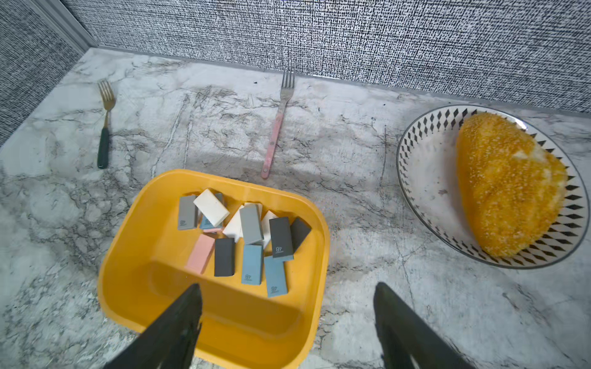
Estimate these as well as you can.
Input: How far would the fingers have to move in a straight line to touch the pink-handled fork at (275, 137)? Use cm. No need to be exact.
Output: Looks like 29 cm.
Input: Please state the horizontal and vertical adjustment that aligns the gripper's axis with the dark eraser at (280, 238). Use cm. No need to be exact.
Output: Move 1 cm left and 9 cm down.
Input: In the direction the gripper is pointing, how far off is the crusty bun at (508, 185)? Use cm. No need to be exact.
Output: 13 cm forward.
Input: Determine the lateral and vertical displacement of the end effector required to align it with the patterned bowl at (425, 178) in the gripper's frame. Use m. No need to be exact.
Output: Go 0.20 m right and 0.04 m down.
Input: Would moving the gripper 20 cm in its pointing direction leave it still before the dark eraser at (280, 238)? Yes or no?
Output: No
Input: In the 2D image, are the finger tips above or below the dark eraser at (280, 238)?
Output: In the 2D image, the finger tips are below the dark eraser at (280, 238).
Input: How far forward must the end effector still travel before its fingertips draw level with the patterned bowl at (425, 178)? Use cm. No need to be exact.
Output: About 21 cm along the axis.
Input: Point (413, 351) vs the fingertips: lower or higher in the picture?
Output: In the picture, point (413, 351) appears lower than the fingertips.
